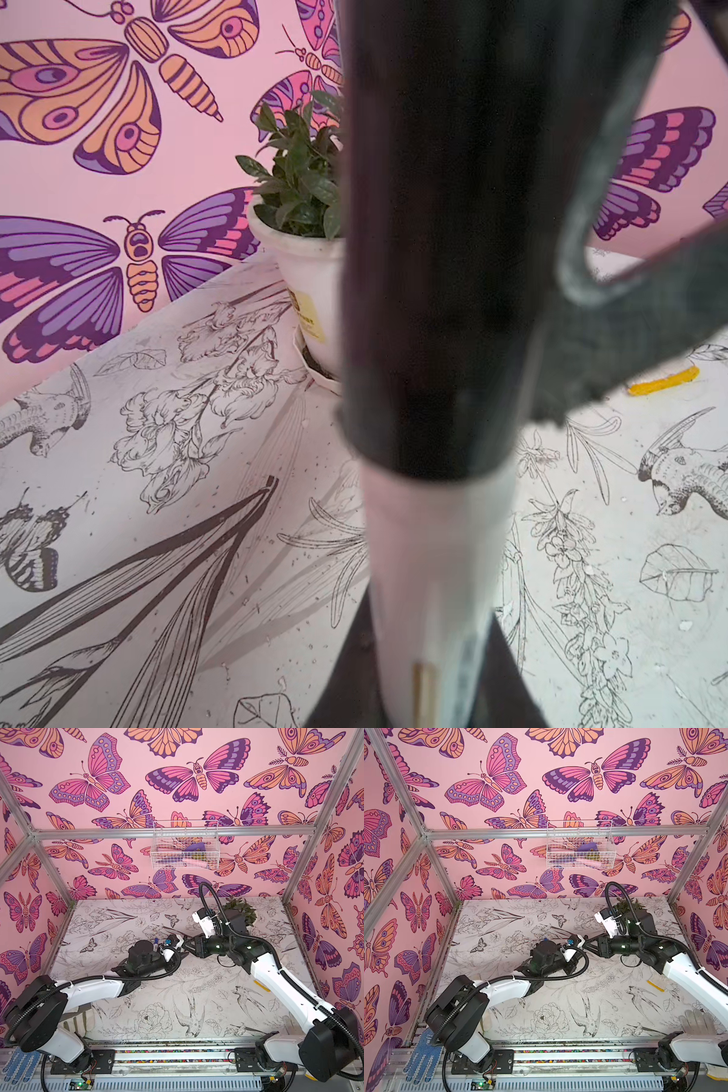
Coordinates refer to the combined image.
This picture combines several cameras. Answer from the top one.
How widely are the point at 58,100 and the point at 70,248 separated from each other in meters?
0.122

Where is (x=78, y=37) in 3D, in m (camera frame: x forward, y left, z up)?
(0.402, 0.249, 0.274)

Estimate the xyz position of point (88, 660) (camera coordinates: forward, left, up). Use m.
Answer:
(0.264, 0.154, -0.159)

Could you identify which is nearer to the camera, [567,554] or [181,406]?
[567,554]

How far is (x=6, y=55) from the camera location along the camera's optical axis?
14.75 inches

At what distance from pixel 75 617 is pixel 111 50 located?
1.478ft

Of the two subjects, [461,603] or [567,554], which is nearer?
[461,603]

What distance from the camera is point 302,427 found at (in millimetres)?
364

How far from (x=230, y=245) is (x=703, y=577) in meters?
0.589

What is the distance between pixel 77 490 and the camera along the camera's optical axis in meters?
0.352

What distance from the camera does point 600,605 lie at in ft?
0.757

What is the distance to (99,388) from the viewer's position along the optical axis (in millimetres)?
433

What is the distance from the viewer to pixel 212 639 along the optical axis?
0.852 feet

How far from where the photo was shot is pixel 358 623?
70 millimetres

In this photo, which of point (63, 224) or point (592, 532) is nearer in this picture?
point (592, 532)

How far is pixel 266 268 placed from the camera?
56.4 centimetres

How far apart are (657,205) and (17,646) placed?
2.306 feet
